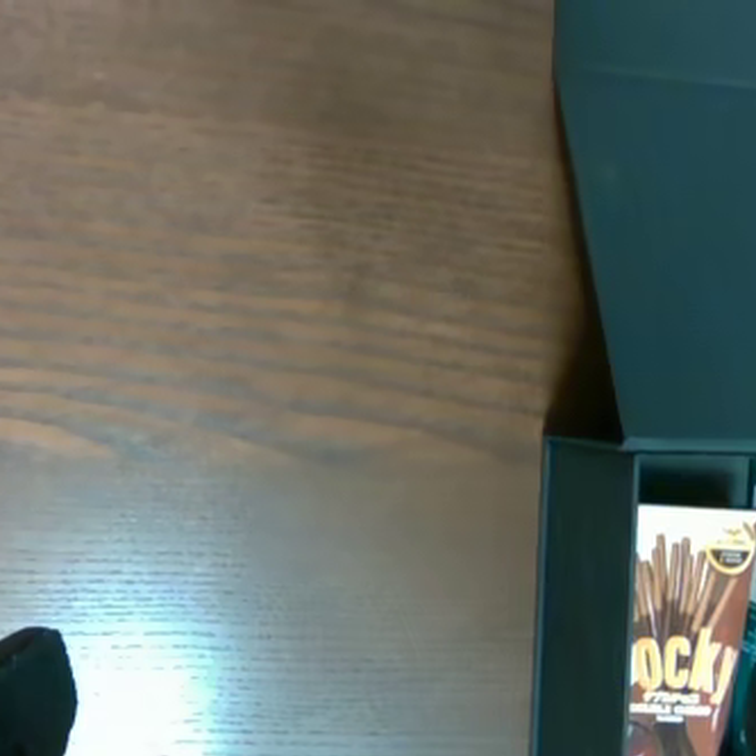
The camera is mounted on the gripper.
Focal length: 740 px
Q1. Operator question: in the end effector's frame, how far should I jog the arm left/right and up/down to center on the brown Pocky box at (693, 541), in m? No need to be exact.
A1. Go 0.12 metres to the right and 0.11 metres down.

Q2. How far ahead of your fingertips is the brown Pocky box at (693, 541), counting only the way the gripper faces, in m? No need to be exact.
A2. About 0.18 metres.

